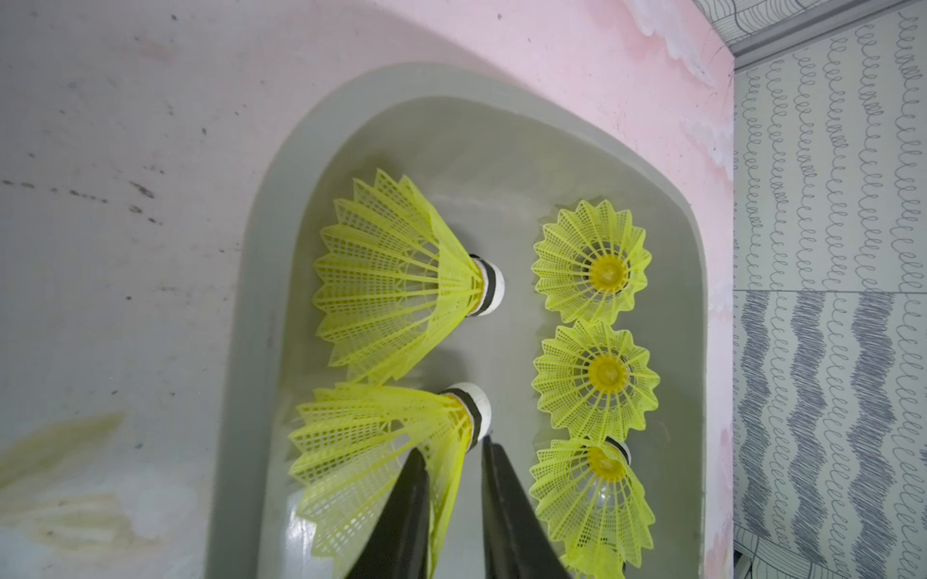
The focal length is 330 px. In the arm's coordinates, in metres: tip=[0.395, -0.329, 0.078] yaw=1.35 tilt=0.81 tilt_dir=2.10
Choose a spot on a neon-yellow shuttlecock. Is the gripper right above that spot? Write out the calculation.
Neon-yellow shuttlecock: at (594, 258)
Going straight down, the gripper lands at: (432, 449)
Gap right in the image ≈ 0.123 m
Gap up in the image ≈ 0.068 m
Image right, in the arm's axes = (cos(yaw), sin(yaw)) = (cos(1.35), sin(1.35)) = (0.219, 0.976)
Image up, in the arm's axes = (-sin(yaw), cos(yaw)) = (-0.976, 0.219)
Move = gap right × image right + gap up × image up = 0.123 × (0.219, 0.976) + 0.068 × (-0.976, 0.219) = (-0.039, 0.135) m
Target = tip + move = (0.395, -0.329) + (-0.039, 0.135) = (0.356, -0.194) m
Length of the move = √((-0.039)² + 0.135²) = 0.141 m
Lined up (within 0.02 m)? 0.141 ≥ 0.02, so no
